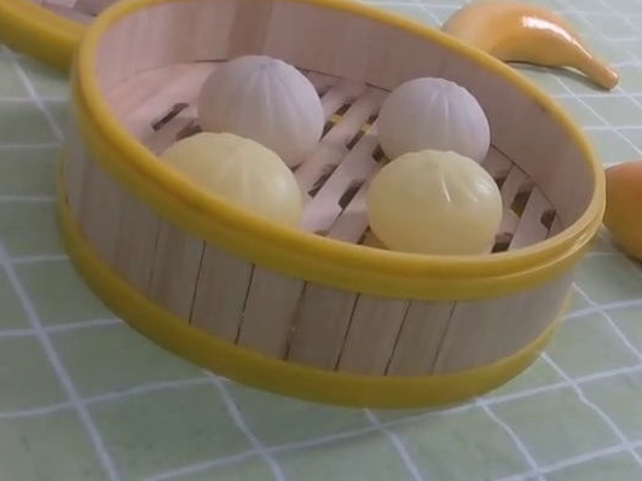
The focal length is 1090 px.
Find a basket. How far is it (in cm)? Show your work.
Location: (342, 323)
Endpoints: (73, 117), (570, 282)
Apparent span = sqrt((570 - 73)^2 + (282 - 117)^2) = 524 px
Physical span ≈ 19.3 cm
Depth = focal length * physical span / apparent span = 1090 * 19.3 / 524 = 40.1 cm
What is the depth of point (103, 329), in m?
0.40
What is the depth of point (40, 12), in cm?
52.6
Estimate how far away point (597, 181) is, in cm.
47.0
